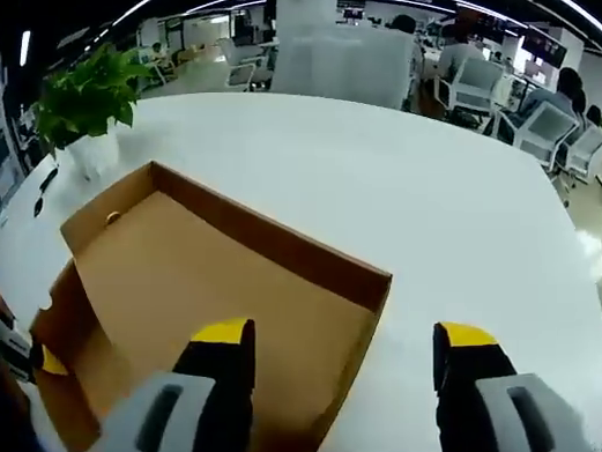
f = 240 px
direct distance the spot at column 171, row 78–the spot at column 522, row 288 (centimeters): 565.5
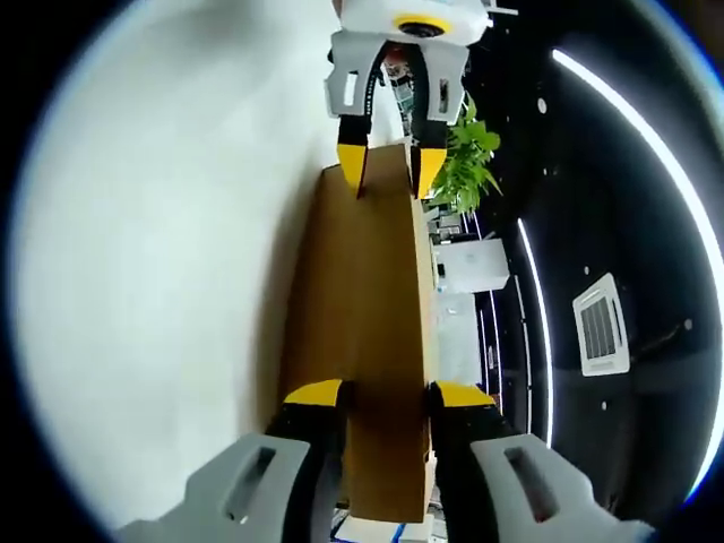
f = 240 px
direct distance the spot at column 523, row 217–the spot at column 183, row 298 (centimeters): 456.5
